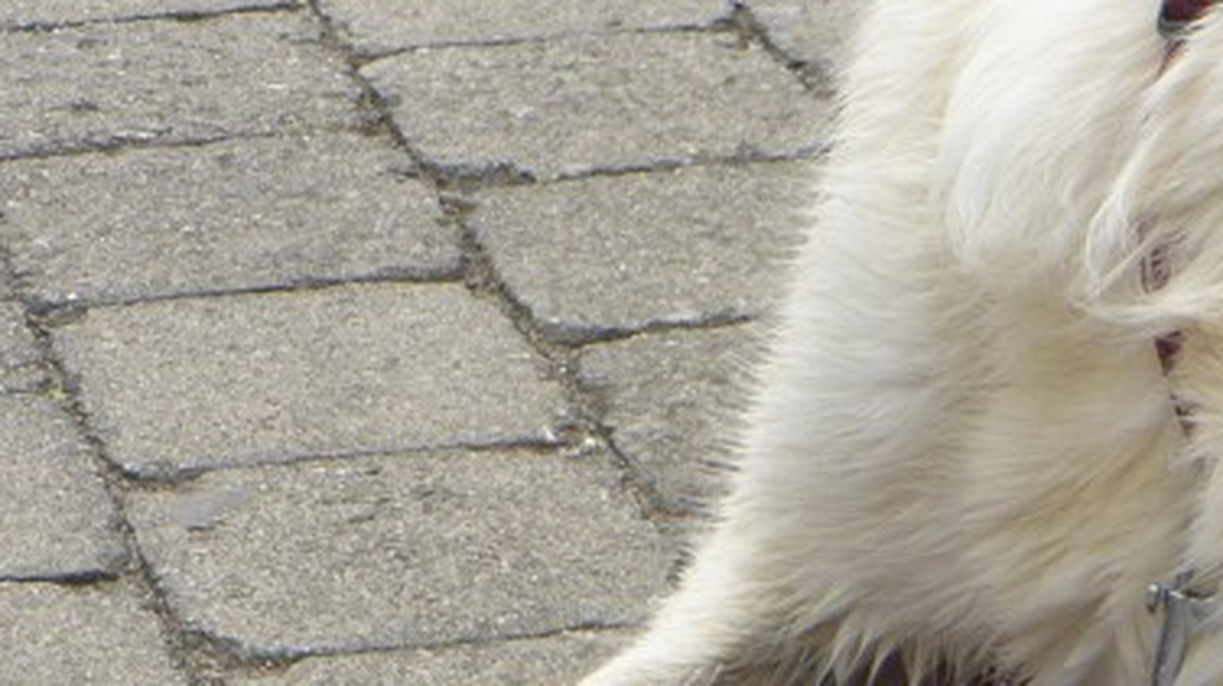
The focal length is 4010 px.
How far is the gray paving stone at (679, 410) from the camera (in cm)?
387.3
